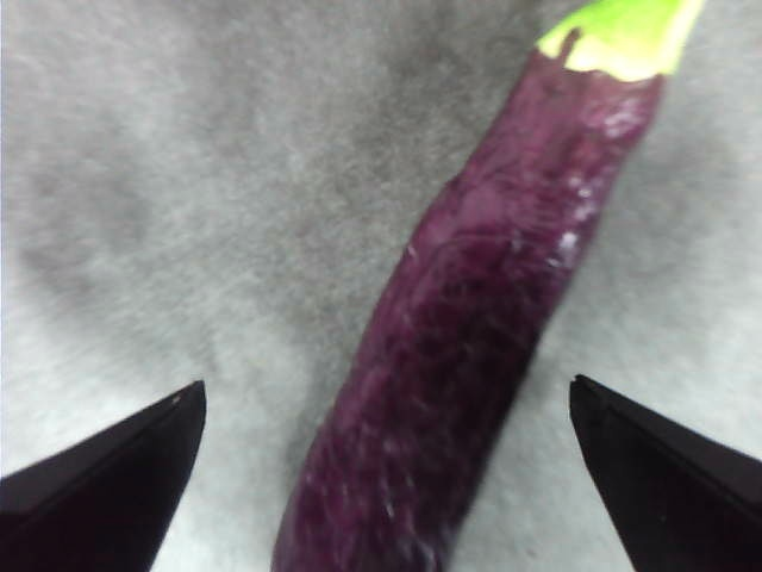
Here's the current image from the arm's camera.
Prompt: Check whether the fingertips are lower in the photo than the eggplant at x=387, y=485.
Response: no

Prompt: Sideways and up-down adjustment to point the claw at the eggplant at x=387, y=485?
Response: left: 0 mm, then down: 6 mm

